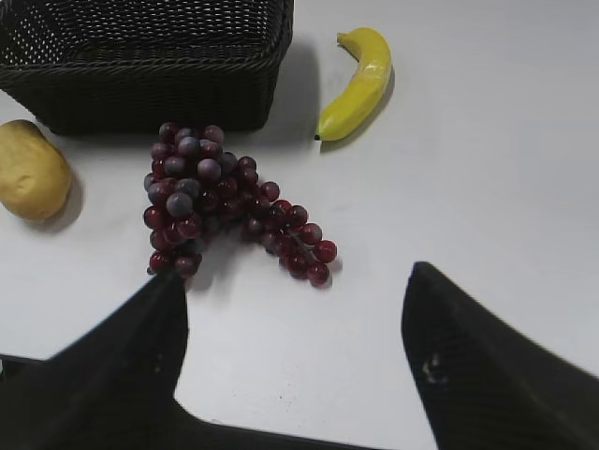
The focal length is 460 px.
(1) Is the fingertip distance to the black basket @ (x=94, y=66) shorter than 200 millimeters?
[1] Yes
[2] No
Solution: 2
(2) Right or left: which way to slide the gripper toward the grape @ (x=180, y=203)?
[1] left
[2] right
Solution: 1
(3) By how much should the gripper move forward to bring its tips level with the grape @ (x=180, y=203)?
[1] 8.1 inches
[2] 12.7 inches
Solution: 1
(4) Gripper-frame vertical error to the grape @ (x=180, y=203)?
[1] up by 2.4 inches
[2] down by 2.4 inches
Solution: 2
